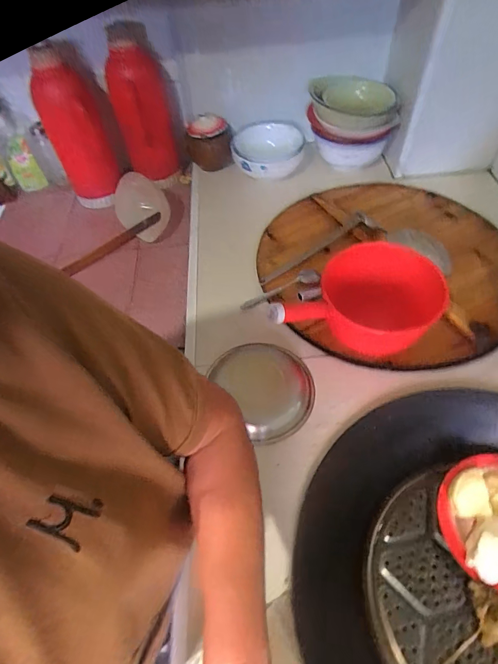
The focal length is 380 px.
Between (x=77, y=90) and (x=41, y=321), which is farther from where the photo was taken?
(x=77, y=90)

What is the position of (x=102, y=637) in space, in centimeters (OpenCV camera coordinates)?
(-10.0, 21.0, 26.1)

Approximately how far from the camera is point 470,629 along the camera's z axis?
0.505 m

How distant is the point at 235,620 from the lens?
30.4 centimetres

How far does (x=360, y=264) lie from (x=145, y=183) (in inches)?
22.88

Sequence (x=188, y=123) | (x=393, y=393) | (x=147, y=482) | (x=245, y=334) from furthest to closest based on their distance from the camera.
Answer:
1. (x=188, y=123)
2. (x=245, y=334)
3. (x=393, y=393)
4. (x=147, y=482)

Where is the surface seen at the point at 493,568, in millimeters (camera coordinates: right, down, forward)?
(325, 315, 506)

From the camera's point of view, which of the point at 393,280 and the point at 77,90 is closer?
the point at 393,280

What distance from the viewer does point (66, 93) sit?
0.908 m

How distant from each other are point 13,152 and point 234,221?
2.087ft

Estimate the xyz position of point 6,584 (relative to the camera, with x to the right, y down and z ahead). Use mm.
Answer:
(-129, 134, 202)

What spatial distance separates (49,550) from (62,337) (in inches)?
4.86

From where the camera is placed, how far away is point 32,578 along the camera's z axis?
0.212 m

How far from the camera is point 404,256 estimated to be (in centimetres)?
65.9

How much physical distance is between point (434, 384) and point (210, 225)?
0.886 meters

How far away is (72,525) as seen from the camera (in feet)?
0.758

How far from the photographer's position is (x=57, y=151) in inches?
39.46

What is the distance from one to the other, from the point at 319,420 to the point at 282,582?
233mm

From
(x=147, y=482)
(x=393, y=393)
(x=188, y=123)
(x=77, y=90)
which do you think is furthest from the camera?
(x=188, y=123)

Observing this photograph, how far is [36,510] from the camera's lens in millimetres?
214

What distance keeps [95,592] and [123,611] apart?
47mm

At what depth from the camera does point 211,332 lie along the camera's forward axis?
0.727m

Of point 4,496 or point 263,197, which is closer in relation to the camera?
point 4,496
